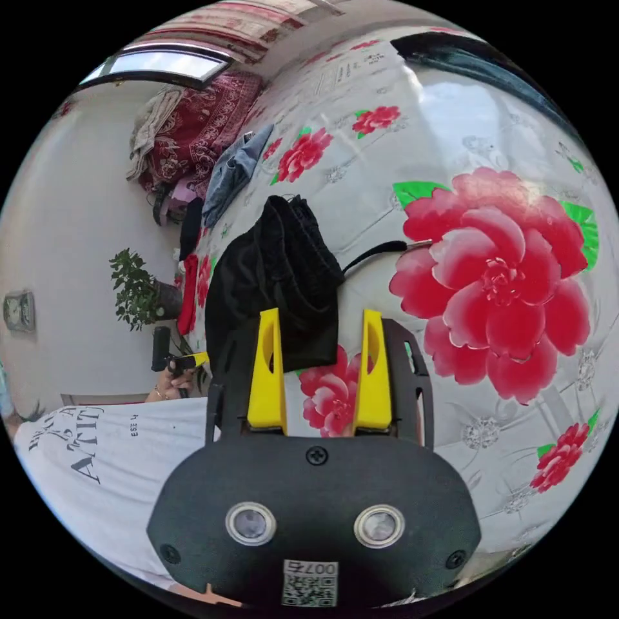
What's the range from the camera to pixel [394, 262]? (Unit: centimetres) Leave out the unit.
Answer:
16.0
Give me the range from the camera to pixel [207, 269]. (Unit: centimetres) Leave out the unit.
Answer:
58.5
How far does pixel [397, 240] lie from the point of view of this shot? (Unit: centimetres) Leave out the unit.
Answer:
15.9
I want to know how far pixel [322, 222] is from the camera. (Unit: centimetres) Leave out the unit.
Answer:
22.8
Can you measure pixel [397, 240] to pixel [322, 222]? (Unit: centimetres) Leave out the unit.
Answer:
11.1
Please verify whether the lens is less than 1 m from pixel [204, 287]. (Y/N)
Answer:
Y
